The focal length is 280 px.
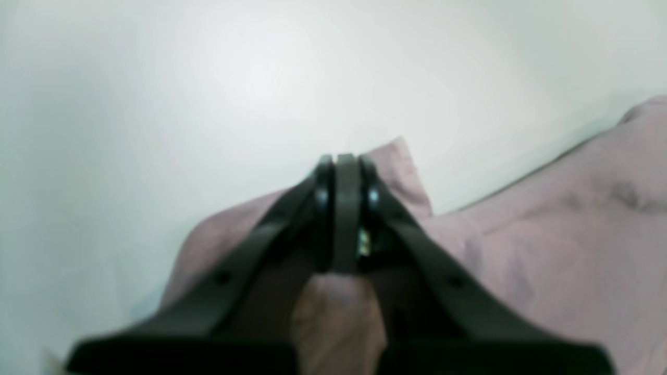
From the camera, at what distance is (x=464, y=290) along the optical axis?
6.1 cm

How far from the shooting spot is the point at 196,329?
51 millimetres

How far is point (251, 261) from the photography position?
69mm

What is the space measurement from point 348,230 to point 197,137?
76 millimetres

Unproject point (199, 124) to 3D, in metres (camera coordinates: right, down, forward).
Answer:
(-0.059, -0.028, 0.119)

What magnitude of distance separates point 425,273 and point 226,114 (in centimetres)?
10.2

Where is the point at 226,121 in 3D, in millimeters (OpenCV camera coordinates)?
(-48, -30, 122)

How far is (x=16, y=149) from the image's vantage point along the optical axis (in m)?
0.103

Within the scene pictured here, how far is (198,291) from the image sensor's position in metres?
0.061

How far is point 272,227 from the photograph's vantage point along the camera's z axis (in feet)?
0.269

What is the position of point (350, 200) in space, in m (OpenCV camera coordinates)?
(0.004, 0.003, 0.096)

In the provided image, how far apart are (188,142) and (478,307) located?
119mm

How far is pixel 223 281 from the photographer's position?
65 millimetres

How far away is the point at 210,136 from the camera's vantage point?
0.121 m

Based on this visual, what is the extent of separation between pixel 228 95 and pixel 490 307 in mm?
119

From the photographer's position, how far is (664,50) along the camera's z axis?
17.6 cm

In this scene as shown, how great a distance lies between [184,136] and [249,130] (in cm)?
2.6
